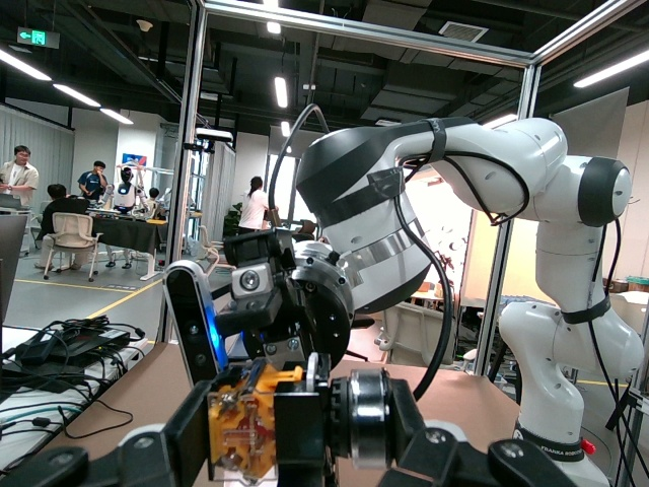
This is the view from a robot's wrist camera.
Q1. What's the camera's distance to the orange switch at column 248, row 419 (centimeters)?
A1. 13.4

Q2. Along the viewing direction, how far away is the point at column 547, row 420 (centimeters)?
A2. 77.0

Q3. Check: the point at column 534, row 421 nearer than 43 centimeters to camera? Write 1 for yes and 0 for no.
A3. 0

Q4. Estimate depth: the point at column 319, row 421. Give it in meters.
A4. 0.132

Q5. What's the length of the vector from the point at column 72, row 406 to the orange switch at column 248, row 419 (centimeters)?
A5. 101.0

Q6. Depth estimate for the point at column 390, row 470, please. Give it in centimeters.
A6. 9.1

